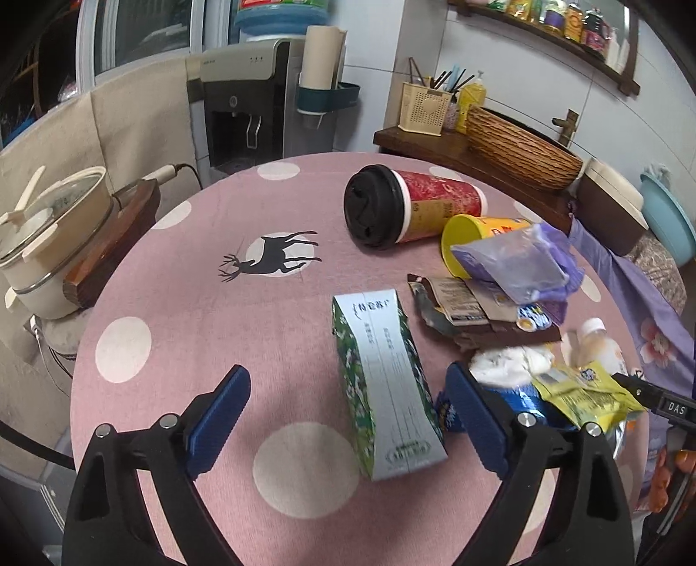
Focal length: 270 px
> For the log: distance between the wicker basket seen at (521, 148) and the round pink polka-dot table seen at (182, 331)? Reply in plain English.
From the wicker basket seen at (521, 148) to the round pink polka-dot table seen at (182, 331) it is 29 inches.
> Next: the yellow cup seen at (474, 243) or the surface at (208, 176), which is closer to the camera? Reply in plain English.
Out of the yellow cup seen at (474, 243) and the surface at (208, 176), closest to the camera is the yellow cup seen at (474, 243).
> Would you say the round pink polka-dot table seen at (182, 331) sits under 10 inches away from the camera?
yep
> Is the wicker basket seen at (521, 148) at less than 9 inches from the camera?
nope
